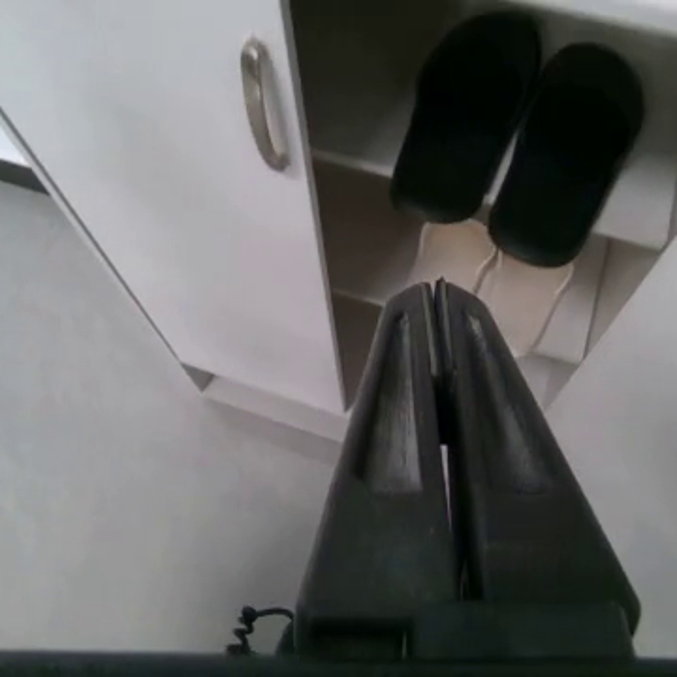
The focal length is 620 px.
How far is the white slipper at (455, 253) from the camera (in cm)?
75.9
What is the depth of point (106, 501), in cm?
104.7
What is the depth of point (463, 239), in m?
0.746
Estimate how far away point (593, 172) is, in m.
0.537
